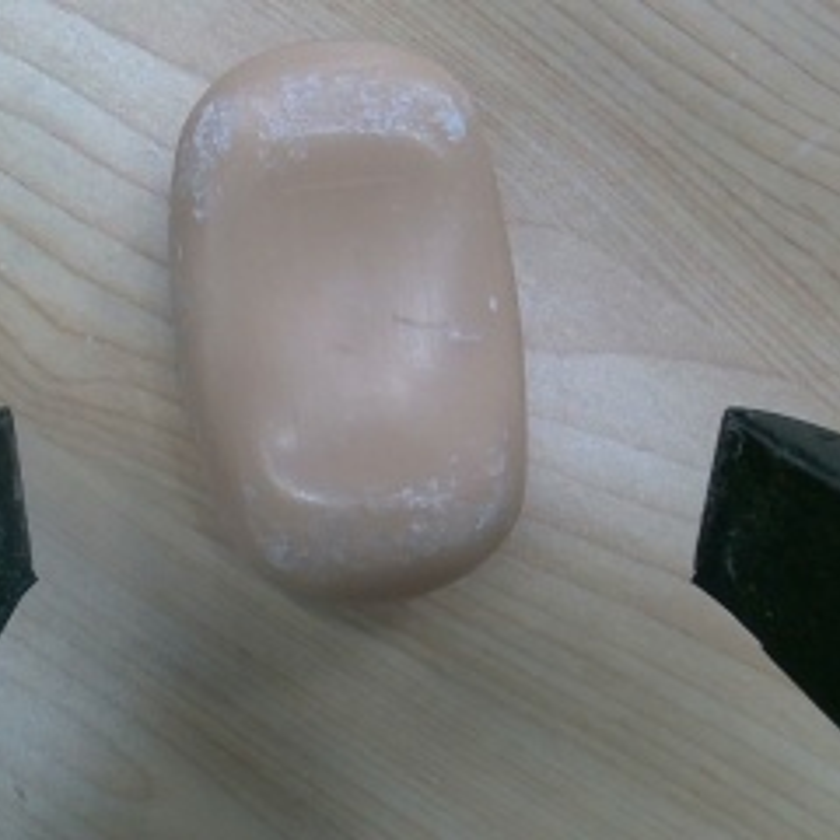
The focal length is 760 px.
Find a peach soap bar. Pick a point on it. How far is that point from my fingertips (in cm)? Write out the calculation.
Where the fingertips would meet: at (380, 463), depth ~ 11.2 cm
Peach soap bar: at (344, 292), depth ~ 11.9 cm
Ahead = object depth - fingertip depth = 11.9 - 11.2 = 0.7 cm
Right of the fingertips ~ -0.5 cm
Down from the fingertips ~ -2.6 cm
Straight-line distance = sqrt(ahead**2 + right**2 + down**2) = sqrt(0.7**2 + (-0.5)**2 + (-2.6)**2) = 2.7 cm
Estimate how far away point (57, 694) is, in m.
0.143
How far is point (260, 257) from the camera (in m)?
0.118
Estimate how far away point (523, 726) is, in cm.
14.8
